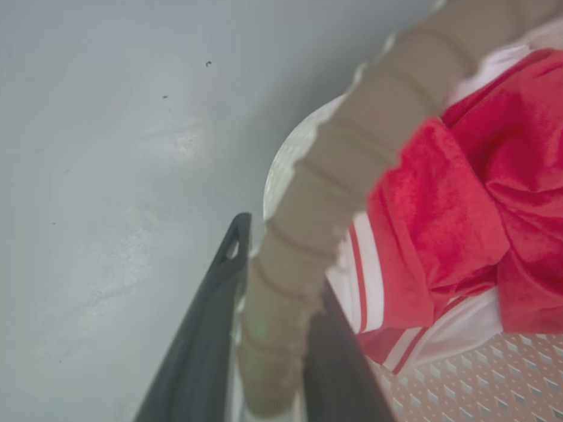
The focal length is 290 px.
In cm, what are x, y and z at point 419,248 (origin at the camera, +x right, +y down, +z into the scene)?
(8.1, 2.2, 17.5)

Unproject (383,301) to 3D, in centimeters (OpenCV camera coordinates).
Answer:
(6.2, 5.5, 18.2)

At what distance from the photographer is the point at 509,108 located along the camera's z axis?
0.138 meters

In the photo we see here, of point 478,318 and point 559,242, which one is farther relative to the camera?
point 478,318

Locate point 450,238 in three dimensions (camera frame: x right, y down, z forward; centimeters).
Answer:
(9.5, 1.5, 16.7)

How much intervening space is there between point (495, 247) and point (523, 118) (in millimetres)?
71

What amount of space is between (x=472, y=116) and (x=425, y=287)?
98 millimetres

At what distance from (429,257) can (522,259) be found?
2.13 inches

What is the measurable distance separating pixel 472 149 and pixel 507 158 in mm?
17

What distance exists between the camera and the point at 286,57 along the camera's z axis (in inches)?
6.95

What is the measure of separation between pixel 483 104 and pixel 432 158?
3.4 cm

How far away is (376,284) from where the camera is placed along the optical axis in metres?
0.178

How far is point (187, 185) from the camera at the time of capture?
193mm

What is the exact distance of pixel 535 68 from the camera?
0.130 metres

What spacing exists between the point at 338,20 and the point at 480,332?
237mm

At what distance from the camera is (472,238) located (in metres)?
0.165

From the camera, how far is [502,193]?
15.3cm

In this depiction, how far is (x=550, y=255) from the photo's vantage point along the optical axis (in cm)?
16.3

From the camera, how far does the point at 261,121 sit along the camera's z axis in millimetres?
186

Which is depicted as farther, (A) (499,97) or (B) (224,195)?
(B) (224,195)

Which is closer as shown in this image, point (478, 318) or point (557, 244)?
point (557, 244)
